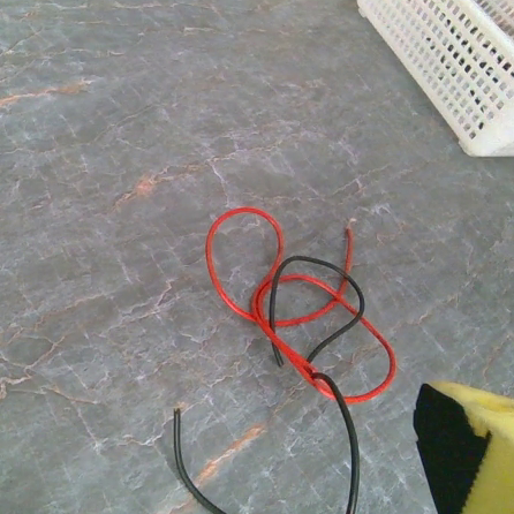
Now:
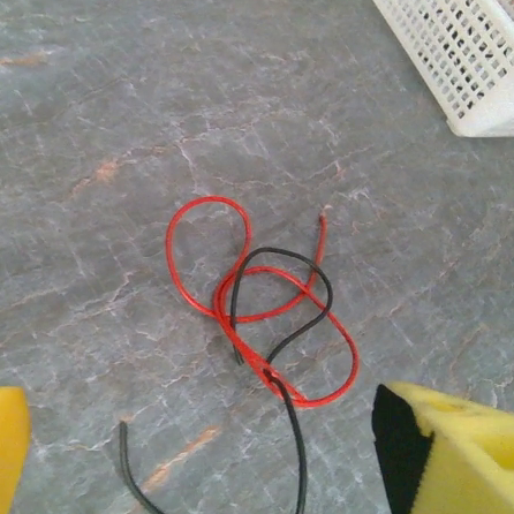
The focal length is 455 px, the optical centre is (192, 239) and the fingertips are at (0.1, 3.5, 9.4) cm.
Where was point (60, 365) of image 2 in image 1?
[111, 364]
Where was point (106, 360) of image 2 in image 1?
[154, 360]
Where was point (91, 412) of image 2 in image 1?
[142, 408]
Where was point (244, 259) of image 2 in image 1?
[278, 267]
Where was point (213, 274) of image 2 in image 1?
[249, 282]
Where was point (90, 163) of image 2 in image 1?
[130, 179]
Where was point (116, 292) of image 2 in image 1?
[160, 297]
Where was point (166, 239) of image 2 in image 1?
[205, 247]
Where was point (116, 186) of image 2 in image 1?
[155, 200]
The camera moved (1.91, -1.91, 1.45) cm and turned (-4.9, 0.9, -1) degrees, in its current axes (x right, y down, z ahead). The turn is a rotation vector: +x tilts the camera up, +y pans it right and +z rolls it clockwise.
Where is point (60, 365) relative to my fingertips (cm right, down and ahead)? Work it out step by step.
In image 1: (111, 364)
Lens distortion: small
Corrected for the turn = (111, 364) rotated by (4.9, -0.9, 1) degrees = (103, 322)
Parallax in x = 103 - 60 = 43 px
Pixels from centre = 103 - 192 = -89 px
Depth = (focal length * move right - pixels from centre * move ahead) / parallax = (455 * 1.91 - (-89) * 1.45) / 43 = (869.05 - (-129.05)) / 43 = 998.1 / 43 = 23.2 cm
Right of the camera = (x - centre x) * depth / focal length = (60 - 192) * 23.2 / 455 = -6.7 cm
Down from the camera = (y - centre y) * depth / focal length = (365 - 239) * 23.2 / 455 = 6.4 cm
Offset = (right, down, depth) - fingertips = (-6.7, 6.4, 23.2) - (0.1, 3.5, 9.4) = (-6.8, 2.9, 13.8) cm
Between the fingers? no
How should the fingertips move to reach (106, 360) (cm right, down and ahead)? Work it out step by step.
In image 1: (154, 360)
Lens distortion: small
Corrected for the turn = (154, 360) rotated by (4.9, -0.9, 1) degrees = (146, 319)
Parallax in y = 319 - 360 = -41 px
Pixels from centre = 319 - 239 = 80 px
Depth = (focal length * move down - pixels from centre * move ahead) / parallax = (455 * (-1.91) - 80 * 1.45) / (-41) = (-869.05 - 116) / (-41) = -985.05 / (-41) = 24.0 cm
Right of the camera = (x - centre x) * depth / focal length = (106 - 192) * 24.0 / 455 = -4.5 cm
Down from the camera = (y - centre y) * depth / focal length = (360 - 239) * 24.0 / 455 = 6.4 cm
Offset = (right, down, depth) - fingertips = (-4.5, 6.4, 24.0) - (0.1, 3.5, 9.4) = (-4.6, 2.9, 14.6) cm
Between the fingers? no
